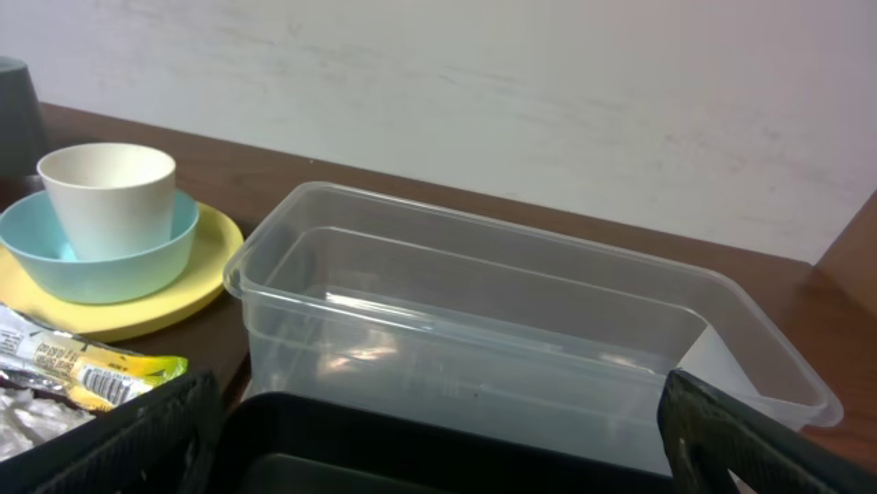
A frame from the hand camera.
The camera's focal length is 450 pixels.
Give the along-axis distance from the fingertip plane to the black tray at pixel column 410, row 439.

The black tray at pixel column 410, row 439 is 9.3 centimetres ahead.

which way to nudge the arm for the black tray at pixel column 410, row 439, left or right

For the black tray at pixel column 410, row 439, it's left.

The black tray at pixel column 410, row 439: does the gripper go up or down in its camera picture to point straight at it?

Shift down.

